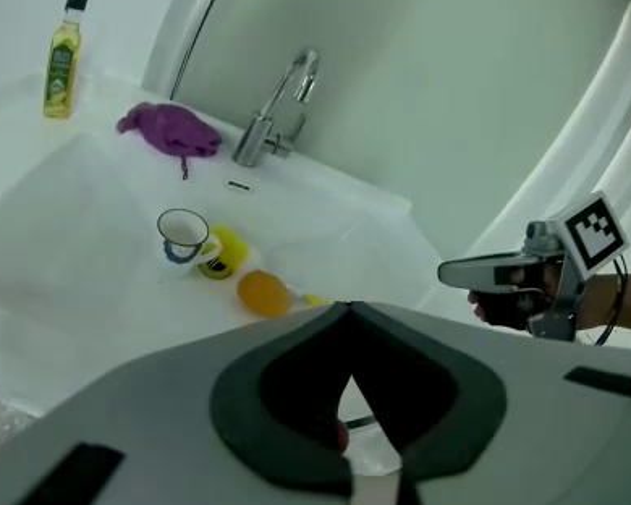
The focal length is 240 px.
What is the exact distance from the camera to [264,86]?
1.671 feet

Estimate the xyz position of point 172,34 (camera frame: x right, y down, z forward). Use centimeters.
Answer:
(-30.9, -41.2, 33.3)

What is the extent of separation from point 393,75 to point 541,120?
0.778 m

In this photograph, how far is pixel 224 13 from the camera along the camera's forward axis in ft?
1.207

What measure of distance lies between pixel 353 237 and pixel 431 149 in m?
0.442

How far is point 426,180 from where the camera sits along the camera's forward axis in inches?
31.82

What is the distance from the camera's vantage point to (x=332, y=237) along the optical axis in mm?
581

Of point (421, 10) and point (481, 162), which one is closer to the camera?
point (421, 10)

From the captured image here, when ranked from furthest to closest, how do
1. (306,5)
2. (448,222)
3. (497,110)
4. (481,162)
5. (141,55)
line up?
(448,222) → (481,162) → (497,110) → (306,5) → (141,55)

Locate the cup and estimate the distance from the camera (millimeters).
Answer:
(185, 233), 352 millimeters

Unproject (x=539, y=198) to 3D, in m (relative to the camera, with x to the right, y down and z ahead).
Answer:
(1.120, -0.207, 0.921)

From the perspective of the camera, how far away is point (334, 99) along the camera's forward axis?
21.95 inches

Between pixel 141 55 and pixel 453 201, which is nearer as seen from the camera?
pixel 141 55

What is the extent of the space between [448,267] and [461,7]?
73.5cm

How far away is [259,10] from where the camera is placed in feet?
1.228

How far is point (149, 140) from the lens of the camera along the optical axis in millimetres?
334

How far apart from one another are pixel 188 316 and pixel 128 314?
86 mm

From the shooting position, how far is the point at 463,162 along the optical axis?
77.7 centimetres
